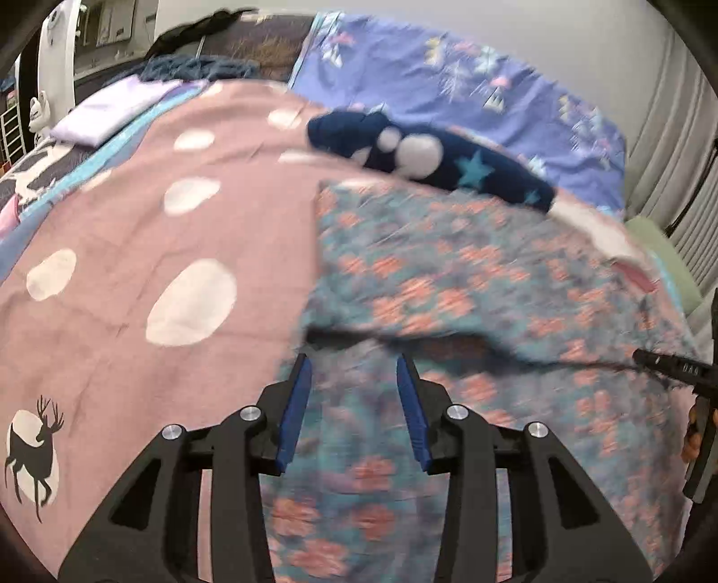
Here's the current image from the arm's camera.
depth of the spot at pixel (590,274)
25.8 centimetres

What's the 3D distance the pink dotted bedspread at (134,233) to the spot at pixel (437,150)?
37.3 centimetres

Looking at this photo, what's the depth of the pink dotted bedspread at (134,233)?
20.3 centimetres

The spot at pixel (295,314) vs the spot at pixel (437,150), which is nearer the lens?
the spot at pixel (295,314)

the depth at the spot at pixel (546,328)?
18.6 centimetres

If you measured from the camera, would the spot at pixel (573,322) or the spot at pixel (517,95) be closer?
the spot at pixel (573,322)

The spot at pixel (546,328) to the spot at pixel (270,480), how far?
22.0 centimetres

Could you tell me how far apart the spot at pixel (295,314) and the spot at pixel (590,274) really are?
35.4 centimetres

